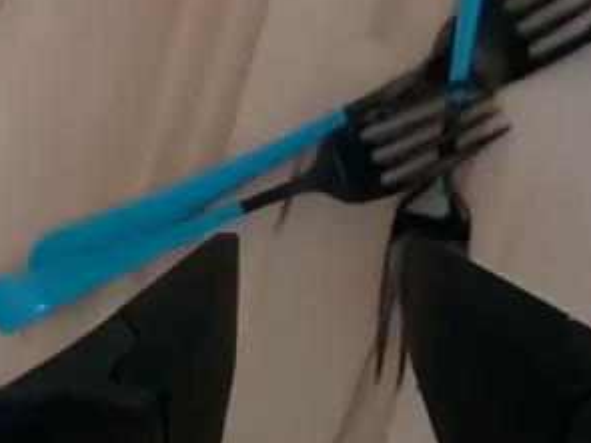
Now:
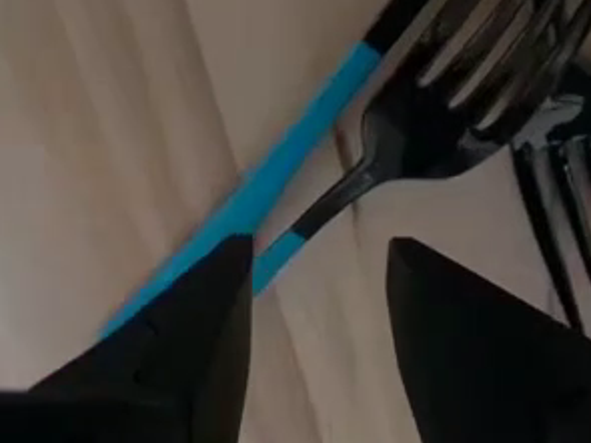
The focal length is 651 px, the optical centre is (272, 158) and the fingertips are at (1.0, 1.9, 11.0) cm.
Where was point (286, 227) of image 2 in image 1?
[236, 199]
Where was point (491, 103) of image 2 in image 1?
[399, 166]
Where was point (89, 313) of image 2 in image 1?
[59, 207]
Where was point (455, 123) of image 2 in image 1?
[375, 170]
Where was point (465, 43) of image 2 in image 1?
[397, 125]
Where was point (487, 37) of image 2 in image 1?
[411, 128]
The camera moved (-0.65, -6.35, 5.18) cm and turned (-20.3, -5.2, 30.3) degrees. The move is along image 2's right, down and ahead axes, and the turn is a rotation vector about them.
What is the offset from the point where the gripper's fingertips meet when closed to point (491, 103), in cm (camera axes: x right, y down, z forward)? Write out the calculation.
Match in image 1: (399, 166)
Lens distortion: small
Without the rotation = (399, 166) rotated by (20.3, 5.2, -30.3) degrees = (393, -156)
Disparity in y = -156 - 103 = -259 px
Pixels from centre = -156 - 158 = -314 px
Depth = (focal length * move down - pixels from centre * move ahead) / disparity = (651 * (-6.35) - (-314) * 5.18) / (-259) = (-4133.85 - (-1626.52)) / (-259) = -2507.33 / (-259) = 9.7 cm
Right of the camera = (x - centre x) * depth / focal length = (491 - 272) * 9.7 / 651 = 3.3 cm
Down from the camera = (y - centre y) * depth / focal length = (103 - 158) * 9.7 / 651 = -0.8 cm
From the fingertips = (right, down, depth) - fingertips = (3.3, -0.8, 9.7) - (1.0, 1.9, 11.0) = (2.3, -2.7, -1.3) cm
Between the fingers? no
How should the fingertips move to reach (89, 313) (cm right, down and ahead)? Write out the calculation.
Match in image 1: (59, 207)
Lens distortion: small
Without the rotation = (59, 207) rotated by (20.3, 5.2, -30.3) degrees = (112, 70)
Disparity in y = 70 - 313 = -243 px
Pixels from centre = 70 - 158 = -88 px
Depth = (focal length * move down - pixels from centre * move ahead) / disparity = (651 * (-6.35) - (-88) * 5.18) / (-243) = (-4133.85 - (-455.84)) / (-243) = -3678.01 / (-243) = 15.1 cm
Right of the camera = (x - centre x) * depth / focal length = (89 - 272) * 15.1 / 651 = -4.2 cm
Down from the camera = (y - centre y) * depth / focal length = (313 - 158) * 15.1 / 651 = 3.6 cm
From the fingertips = (right, down, depth) - fingertips = (-4.2, 3.6, 15.1) - (1.0, 1.9, 11.0) = (-5.2, 1.7, 4.1) cm
Between the fingers? no
